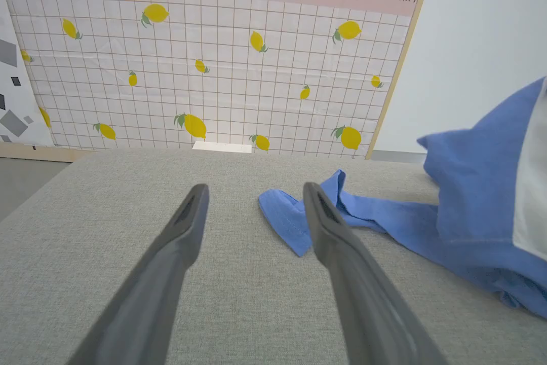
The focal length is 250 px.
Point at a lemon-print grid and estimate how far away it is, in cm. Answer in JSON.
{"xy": [240, 97], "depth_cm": 89.8}
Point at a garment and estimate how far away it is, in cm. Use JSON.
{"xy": [506, 260], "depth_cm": 19.7}
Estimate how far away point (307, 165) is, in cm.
42.0
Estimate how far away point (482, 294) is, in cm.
21.7
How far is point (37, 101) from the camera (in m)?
0.92
